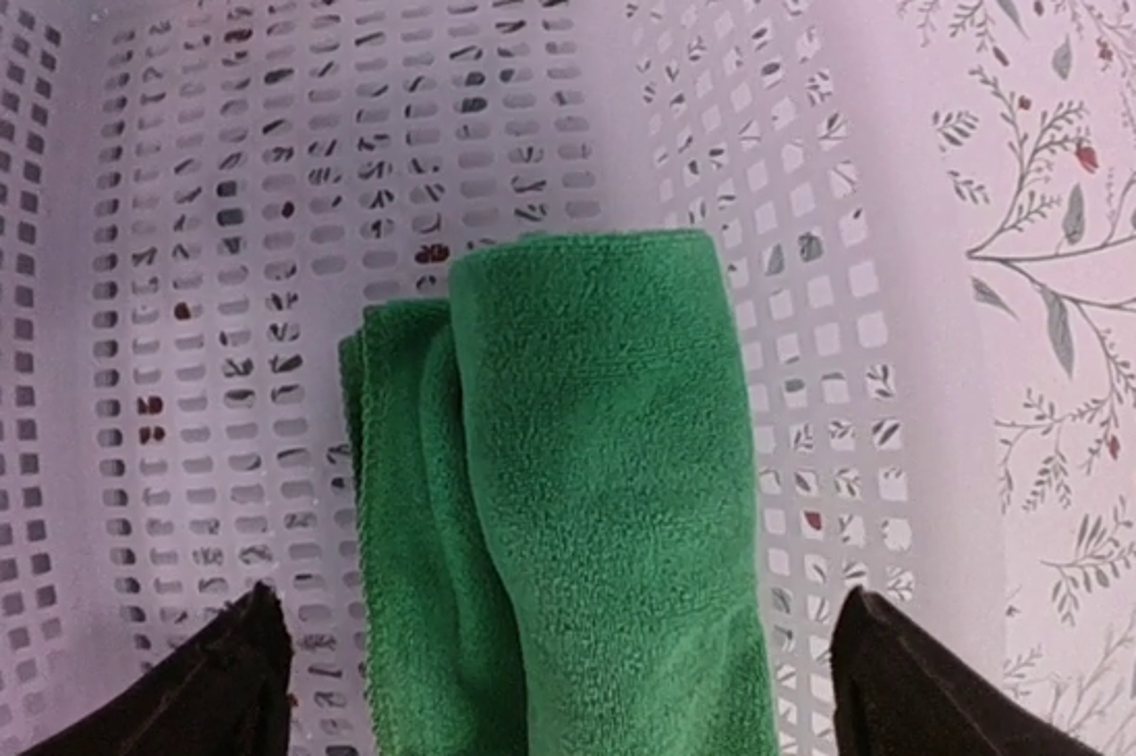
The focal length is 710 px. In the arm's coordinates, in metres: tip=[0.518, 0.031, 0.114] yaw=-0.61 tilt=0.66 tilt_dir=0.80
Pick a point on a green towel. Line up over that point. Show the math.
Green towel: pixel (552, 440)
Spot straight below the gripper: (536, 578)
Gap right in the image ≈ 0.003 m
Gap up in the image ≈ 0.029 m
Image right, in the arm's axes = (cos(yaw), sin(yaw)) = (cos(-0.61), sin(-0.61)) = (0.820, -0.573)
Image up, in the arm's axes = (-sin(yaw), cos(yaw)) = (0.573, 0.820)
Move = gap right × image right + gap up × image up = 0.003 × (0.820, -0.573) + 0.029 × (0.573, 0.820) = (0.019, 0.022) m
New position = tip + move = (0.518, 0.031) + (0.019, 0.022) = (0.537, 0.053) m
Distance to move = √(0.019² + 0.022²) = 0.029 m
Already lined up (within 0.02 m)? 0.029 ≥ 0.02, so no
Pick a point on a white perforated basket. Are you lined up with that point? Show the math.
White perforated basket: pixel (253, 52)
Spot straight below the gripper: (536, 578)
Gap right in the image ≈ -0.092 m
Gap up in the image ≈ 0.153 m
Image right, in the arm's axes = (cos(yaw), sin(yaw)) = (cos(-0.61), sin(-0.61)) = (0.820, -0.573)
Image up, in the arm's axes = (-sin(yaw), cos(yaw)) = (0.573, 0.820)
Move = gap right × image right + gap up × image up = -0.092 × (0.820, -0.573) + 0.153 × (0.573, 0.820) = (0.012, 0.178) m
New position = tip + move = (0.518, 0.031) + (0.012, 0.178) = (0.530, 0.209) m
Distance to move = √(0.012² + 0.178²) = 0.178 m
Lined up (within 0.02 m)? 0.178 ≥ 0.02, so no
